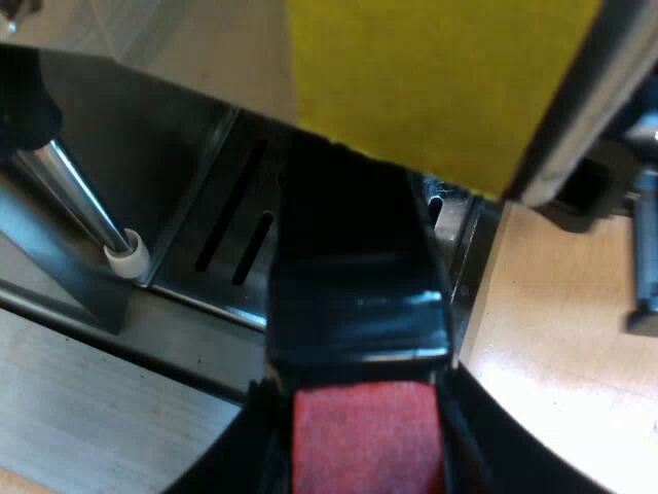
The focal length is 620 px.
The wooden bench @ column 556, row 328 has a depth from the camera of 0.30m.
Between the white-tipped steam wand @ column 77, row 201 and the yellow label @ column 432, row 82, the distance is 0.14m.
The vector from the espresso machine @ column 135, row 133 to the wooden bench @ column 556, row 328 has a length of 0.21m.
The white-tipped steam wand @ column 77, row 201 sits 0.17m from the camera.
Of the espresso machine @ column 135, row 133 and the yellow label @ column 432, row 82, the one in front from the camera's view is the yellow label.
